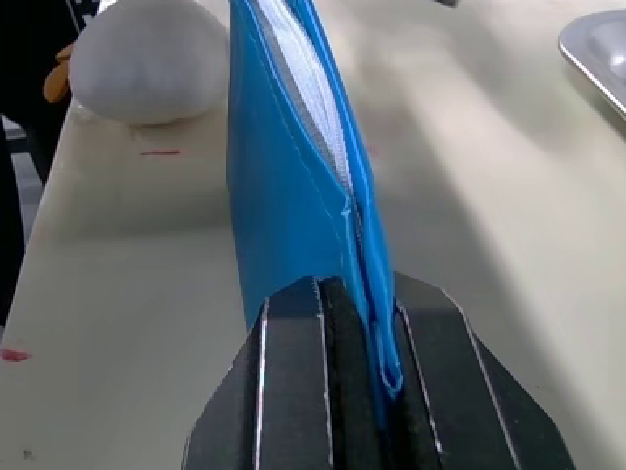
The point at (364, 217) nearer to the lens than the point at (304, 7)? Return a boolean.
True

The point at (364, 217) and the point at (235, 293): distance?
4.6 inches

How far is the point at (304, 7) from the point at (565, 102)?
6.7 inches

